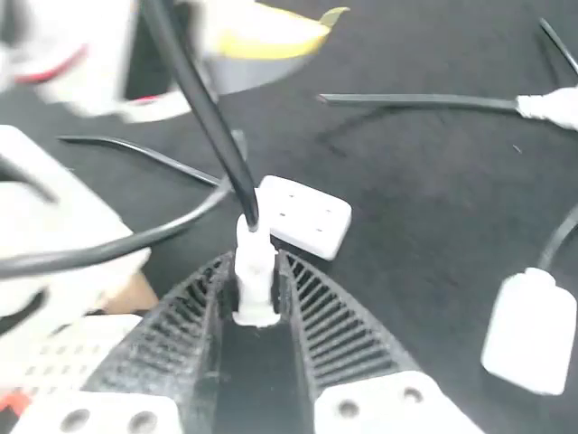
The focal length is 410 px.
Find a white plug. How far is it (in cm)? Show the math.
Location: (254, 291)
Edge pixels: (235, 258), (275, 258)
Span in pixels = 275 - 235 = 40 px
True span: about 1.2 cm
Depth = focal length * true span / span in pixels = 410 * 1.2 / 40 = 12.3 cm
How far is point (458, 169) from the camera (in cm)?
24.3
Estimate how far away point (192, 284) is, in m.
0.112
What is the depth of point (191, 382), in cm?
8.1
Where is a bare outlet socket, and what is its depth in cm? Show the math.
Location: (304, 216)
Edge pixels: (288, 242), (311, 188)
Span in pixels = sqrt((311 - 288)^2 + (242 - 188)^2) = 59 px
True span: about 3.2 cm
Depth = focal length * true span / span in pixels = 410 * 3.2 / 59 = 22.2 cm
